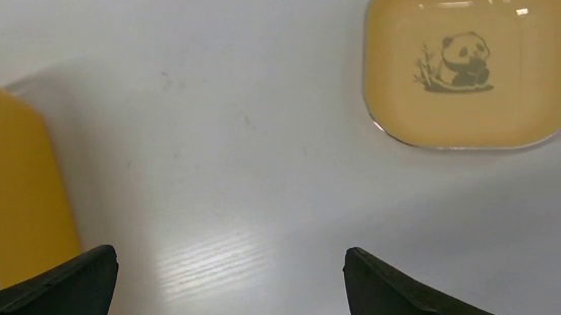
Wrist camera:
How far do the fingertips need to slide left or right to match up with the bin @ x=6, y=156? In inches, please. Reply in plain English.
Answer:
In the left-right direction, the bin @ x=6, y=156 is displaced from the claw by 6.8 inches to the left.
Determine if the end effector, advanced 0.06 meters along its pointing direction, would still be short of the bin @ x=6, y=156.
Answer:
yep
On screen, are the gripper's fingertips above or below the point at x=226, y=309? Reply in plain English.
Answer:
The gripper's fingertips appear above the point at x=226, y=309 in the frame.
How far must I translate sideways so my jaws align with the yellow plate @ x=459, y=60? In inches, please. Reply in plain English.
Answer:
To line the gripper up with the yellow plate @ x=459, y=60, it needs to move 6.8 inches to the right.
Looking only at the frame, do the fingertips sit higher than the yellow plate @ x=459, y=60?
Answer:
Nope.
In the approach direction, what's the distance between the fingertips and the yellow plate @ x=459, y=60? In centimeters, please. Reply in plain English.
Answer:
Ignoring sideways offset, the yellow plate @ x=459, y=60 is ahead of the fingertips along the tool axis by 20.4 centimeters.
